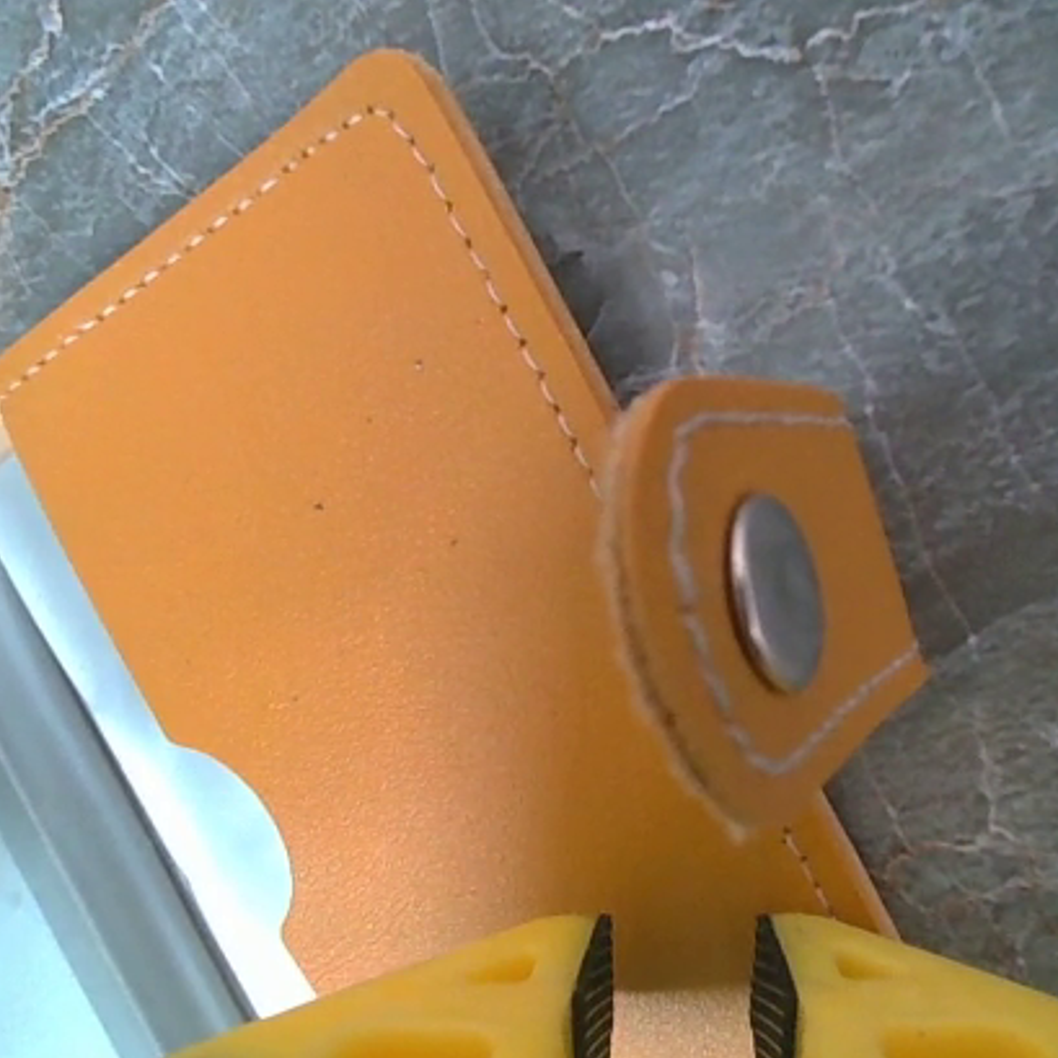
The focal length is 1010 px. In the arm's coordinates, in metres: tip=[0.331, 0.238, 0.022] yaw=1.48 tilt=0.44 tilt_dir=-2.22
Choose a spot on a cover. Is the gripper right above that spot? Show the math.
Cover: at (340, 562)
Spot straight below the gripper: (687, 959)
Gap right in the image ≈ -0.031 m
Gap up in the image ≈ 0.036 m
Image right, in the arm's axes = (cos(yaw), sin(yaw)) = (cos(1.48), sin(1.48)) = (0.091, 0.996)
Image up, in the arm's axes = (-sin(yaw), cos(yaw)) = (-0.996, 0.091)
Move = gap right * image right + gap up * image up = -0.031 * (0.091, 0.996) + 0.036 * (-0.996, 0.091) = (-0.039, -0.028) m
New position = tip + move = (0.331, 0.238) + (-0.039, -0.028) = (0.292, 0.210) m
Distance to move = sqrt((-0.039)^2 + (-0.028)^2) = 0.048 m
Lined up (within 0.02 m)? 0.048 >= 0.02, so no
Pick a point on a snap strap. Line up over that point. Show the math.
Snap strap: at (764, 601)
Spot straight below the gripper: (687, 959)
Gap right in the image ≈ 0.011 m
Gap up in the image ≈ 0.039 m
Image right, in the arm's axes = (cos(yaw), sin(yaw)) = (cos(1.48), sin(1.48)) = (0.091, 0.996)
Image up, in the arm's axes = (-sin(yaw), cos(yaw)) = (-0.996, 0.091)
Move = gap right * image right + gap up * image up = 0.011 * (0.091, 0.996) + 0.039 * (-0.996, 0.091) = (-0.038, 0.015) m
New position = tip + move = (0.331, 0.238) + (-0.038, 0.015) = (0.293, 0.253) m
Distance to move = sqrt((-0.038)^2 + 0.015^2) = 0.041 m
Lined up already (within 0.02 m)? 0.041 >= 0.02, so no
